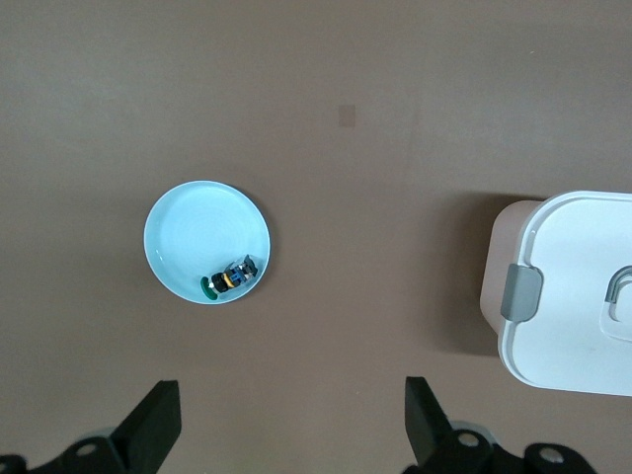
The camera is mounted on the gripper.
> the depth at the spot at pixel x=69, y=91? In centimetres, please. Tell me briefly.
53.8 cm, roughly.
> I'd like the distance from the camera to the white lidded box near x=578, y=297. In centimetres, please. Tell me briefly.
It's 41.7 cm away.
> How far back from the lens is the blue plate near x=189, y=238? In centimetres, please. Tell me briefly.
Somewhere near 57.4 cm.
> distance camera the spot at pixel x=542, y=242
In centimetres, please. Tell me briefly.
Approximately 40.6 cm.
